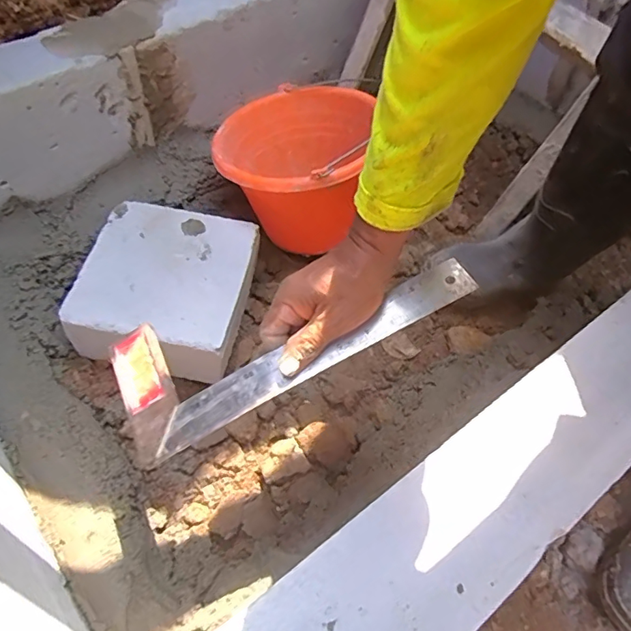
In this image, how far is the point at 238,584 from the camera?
0.511 m

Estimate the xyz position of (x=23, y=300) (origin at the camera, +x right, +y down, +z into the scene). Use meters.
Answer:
(-0.383, -0.020, 0.662)

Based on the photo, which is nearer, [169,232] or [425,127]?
[425,127]

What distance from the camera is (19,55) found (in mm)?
625

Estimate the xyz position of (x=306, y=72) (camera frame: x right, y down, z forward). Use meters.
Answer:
(-0.017, -0.430, 0.893)

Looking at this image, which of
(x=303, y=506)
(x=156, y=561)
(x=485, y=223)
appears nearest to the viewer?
(x=156, y=561)

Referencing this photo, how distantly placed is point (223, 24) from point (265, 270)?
0.353 metres

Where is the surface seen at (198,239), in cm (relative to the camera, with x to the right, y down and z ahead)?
(-15.0, -9.8, 64.7)

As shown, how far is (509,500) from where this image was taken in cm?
36.8

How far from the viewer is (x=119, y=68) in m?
0.659

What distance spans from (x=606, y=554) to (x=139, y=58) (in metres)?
0.827

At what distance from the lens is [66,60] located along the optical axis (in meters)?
0.623

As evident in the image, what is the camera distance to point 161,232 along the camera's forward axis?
2.158ft

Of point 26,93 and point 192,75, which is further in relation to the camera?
point 192,75

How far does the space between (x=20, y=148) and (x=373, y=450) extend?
22.98 inches

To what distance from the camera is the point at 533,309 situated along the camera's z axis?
744mm

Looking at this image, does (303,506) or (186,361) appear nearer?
(303,506)

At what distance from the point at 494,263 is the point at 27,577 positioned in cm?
64.9

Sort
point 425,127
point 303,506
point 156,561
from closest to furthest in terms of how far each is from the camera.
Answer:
point 425,127 < point 156,561 < point 303,506

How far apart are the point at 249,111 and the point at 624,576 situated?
0.738 metres

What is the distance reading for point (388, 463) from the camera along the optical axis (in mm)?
593

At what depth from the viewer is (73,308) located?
22.95 inches

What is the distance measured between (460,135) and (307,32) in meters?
0.602
